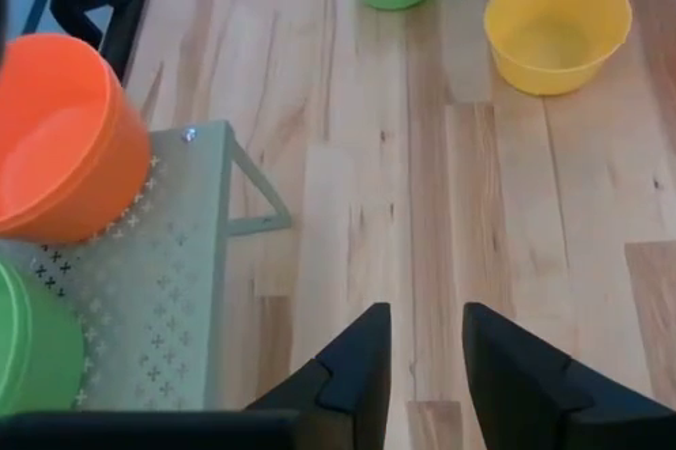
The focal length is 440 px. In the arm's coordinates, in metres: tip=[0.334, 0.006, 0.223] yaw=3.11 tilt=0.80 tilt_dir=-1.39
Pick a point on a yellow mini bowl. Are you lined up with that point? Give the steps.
Yellow mini bowl: at (556, 38)
Where the gripper would land, going straight down: (473, 406)
Offset right in the image ~ 0.106 m
Offset up in the image ~ 0.327 m
Image right, in the arm's axes = (cos(yaw), sin(yaw)) = (cos(3.11), sin(3.11)) = (-1.000, 0.032)
Image up, in the arm's axes = (-sin(yaw), cos(yaw)) = (-0.032, -1.000)
Move = offset right * image right + offset up * image up = 0.106 * (-1.000, 0.032) + 0.327 * (-0.032, -1.000) = (-0.116, -0.324) m
Target = tip + move = (0.334, 0.006) + (-0.116, -0.324) = (0.218, -0.318) m
Distance to move = sqrt((-0.116)**2 + (-0.324)**2) = 0.344 m
Lined up (within 0.02 m)? 0.344 >= 0.02, so no
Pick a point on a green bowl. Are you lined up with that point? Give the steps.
Green bowl: at (15, 332)
Where the gripper would land, going straight down: (473, 406)
Offset right in the image ~ -0.173 m
Offset up in the image ~ 0.015 m
Image right, in the arm's axes = (cos(yaw), sin(yaw)) = (cos(3.11), sin(3.11)) = (-1.000, 0.032)
Image up, in the arm's axes = (-sin(yaw), cos(yaw)) = (-0.032, -1.000)
Move = offset right * image right + offset up * image up = -0.173 * (-1.000, 0.032) + 0.015 * (-0.032, -1.000) = (0.173, -0.021) m
Target = tip + move = (0.334, 0.006) + (0.173, -0.021) = (0.507, -0.015) m
Distance to move = sqrt(0.173**2 + (-0.021)**2) = 0.174 m
Lined up (within 0.02 m)? 0.174 >= 0.02, so no
